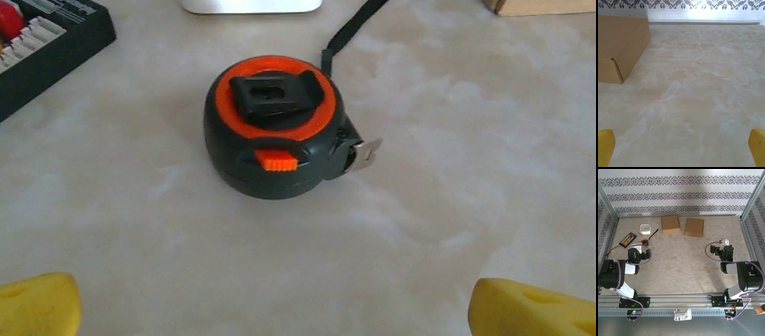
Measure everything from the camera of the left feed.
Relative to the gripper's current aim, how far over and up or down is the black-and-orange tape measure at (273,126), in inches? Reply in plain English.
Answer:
Translate 0.0 inches left and 0.8 inches up.
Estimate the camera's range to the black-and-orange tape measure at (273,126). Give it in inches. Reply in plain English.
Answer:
Maybe 5.4 inches.
